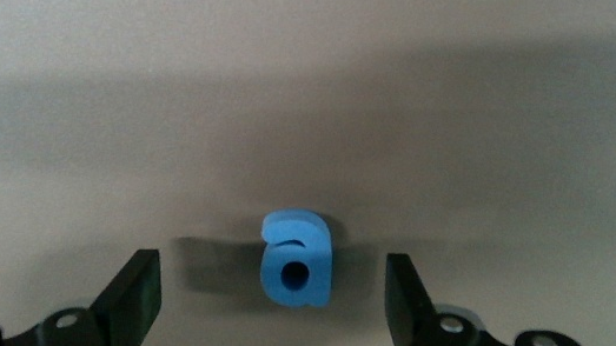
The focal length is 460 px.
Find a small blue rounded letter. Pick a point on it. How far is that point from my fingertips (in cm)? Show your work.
Where the fingertips would meet: pixel (273, 281), depth: about 16.4 cm
Small blue rounded letter: pixel (297, 259), depth: about 14.7 cm
Forward = object depth - fingertip depth = 14.7 - 16.4 = -1.7 cm
Right of the fingertips: about 0.9 cm
Down from the fingertips: about -1.3 cm
Total distance = sqrt(forward^2 + right^2 + down^2) = sqrt((-1.7)^2 + 0.9^2 + (-1.3)^2) = 2.3 cm
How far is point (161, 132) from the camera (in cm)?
14.7
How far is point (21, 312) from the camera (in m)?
0.164
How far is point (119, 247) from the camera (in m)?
0.157
